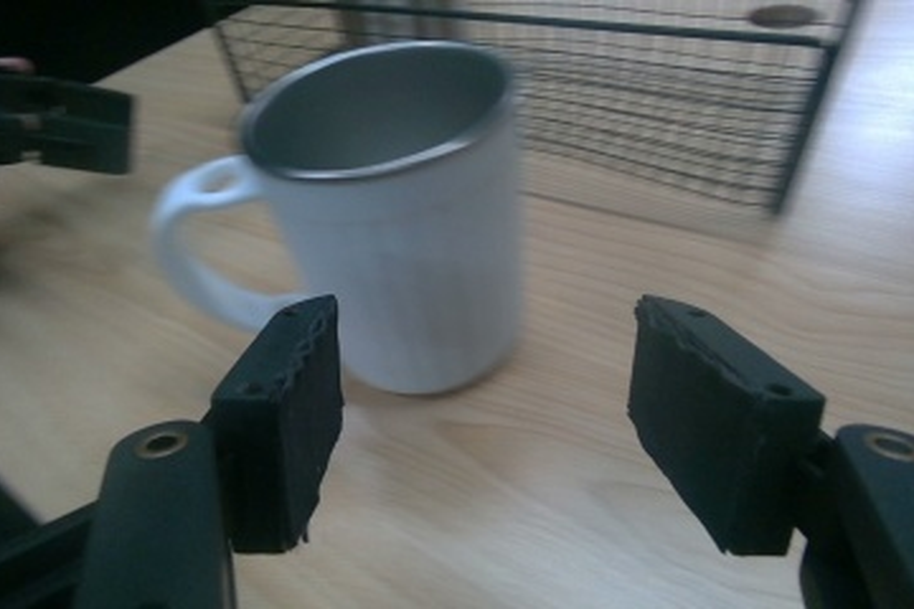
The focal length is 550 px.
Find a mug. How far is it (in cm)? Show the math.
Position in the image: (402, 255)
Endpoints: (153, 216), (519, 216)
Size in the image = 519 − 153 = 366 px
True size ≈ 11.2 cm
Distance from the camera = focal length × true size / size in the image = 550 × 11.2 / 366 = 16.8 cm
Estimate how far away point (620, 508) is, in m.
0.170
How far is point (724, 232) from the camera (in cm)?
25.1
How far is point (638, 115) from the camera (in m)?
0.333
